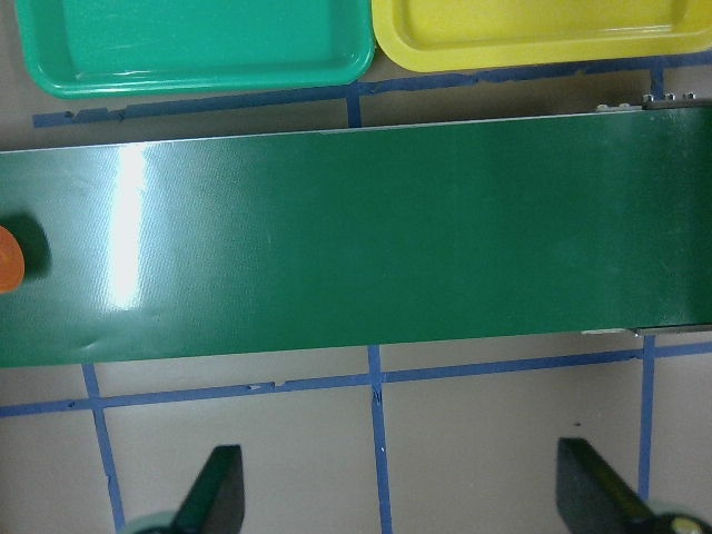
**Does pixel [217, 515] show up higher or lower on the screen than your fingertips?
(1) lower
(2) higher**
(1) lower

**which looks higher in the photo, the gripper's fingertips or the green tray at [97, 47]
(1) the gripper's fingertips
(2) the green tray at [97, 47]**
(2) the green tray at [97, 47]

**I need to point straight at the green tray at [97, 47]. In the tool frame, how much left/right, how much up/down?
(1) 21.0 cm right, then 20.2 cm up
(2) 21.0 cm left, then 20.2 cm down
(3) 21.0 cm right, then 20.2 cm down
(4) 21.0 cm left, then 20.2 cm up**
(4) 21.0 cm left, then 20.2 cm up

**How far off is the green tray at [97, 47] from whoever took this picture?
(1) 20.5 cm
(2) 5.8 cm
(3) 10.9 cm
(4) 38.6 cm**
(4) 38.6 cm

